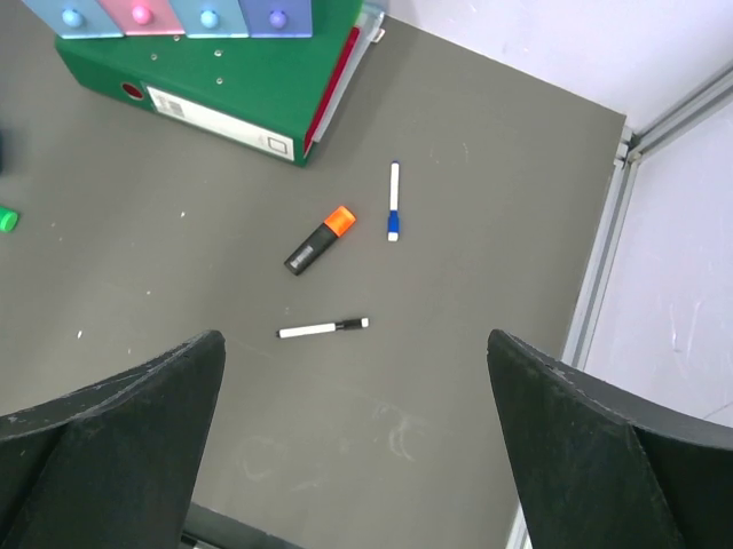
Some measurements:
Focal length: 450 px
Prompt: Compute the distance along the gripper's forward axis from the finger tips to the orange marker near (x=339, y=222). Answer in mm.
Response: 339 millimetres more.

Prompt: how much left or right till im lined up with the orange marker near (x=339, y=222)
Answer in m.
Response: 0.029 metres left, approximately.

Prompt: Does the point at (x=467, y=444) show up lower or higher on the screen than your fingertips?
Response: In the photo, the point at (x=467, y=444) appears lower than the fingertips.

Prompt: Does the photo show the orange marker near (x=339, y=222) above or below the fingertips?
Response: The orange marker near (x=339, y=222) appears above the fingertips in the photo.

